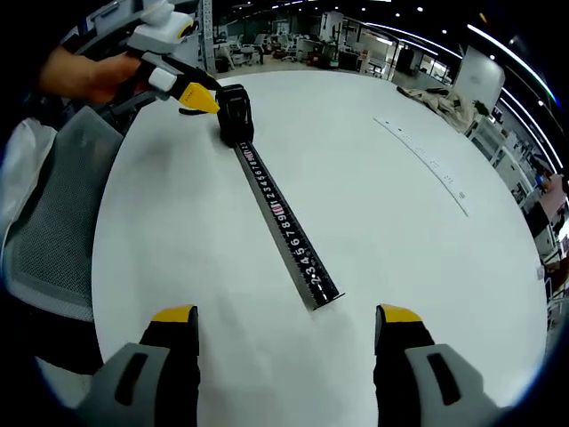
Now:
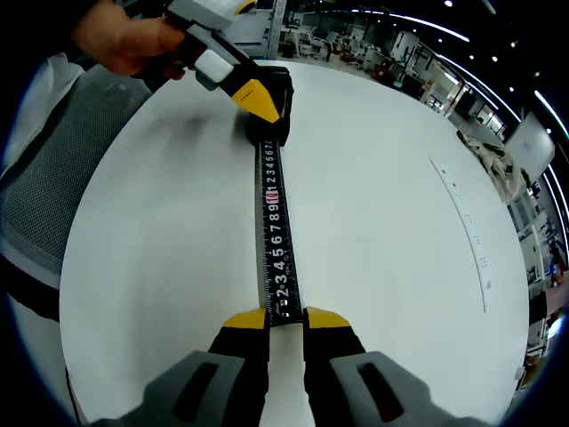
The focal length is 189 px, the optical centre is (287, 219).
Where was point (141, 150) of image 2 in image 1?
[137, 179]
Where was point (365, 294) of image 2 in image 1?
[352, 220]
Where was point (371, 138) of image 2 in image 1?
[319, 116]
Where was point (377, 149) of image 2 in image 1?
[326, 123]
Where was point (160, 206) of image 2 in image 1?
[173, 210]
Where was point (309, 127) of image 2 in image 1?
[268, 123]
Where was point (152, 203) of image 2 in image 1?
[165, 210]
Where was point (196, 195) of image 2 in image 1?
[200, 192]
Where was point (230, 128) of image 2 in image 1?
[207, 141]
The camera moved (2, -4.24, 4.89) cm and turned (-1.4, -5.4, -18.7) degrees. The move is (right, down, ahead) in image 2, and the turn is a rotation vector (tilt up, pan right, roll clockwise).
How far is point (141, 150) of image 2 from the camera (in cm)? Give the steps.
In image 1: (137, 179)
Lens distortion: too large to triangulate
Estimated depth: about 18.6 cm
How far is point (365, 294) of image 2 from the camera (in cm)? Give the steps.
In image 1: (352, 220)
Lens distortion: too large to triangulate
Estimated depth: about 14.5 cm
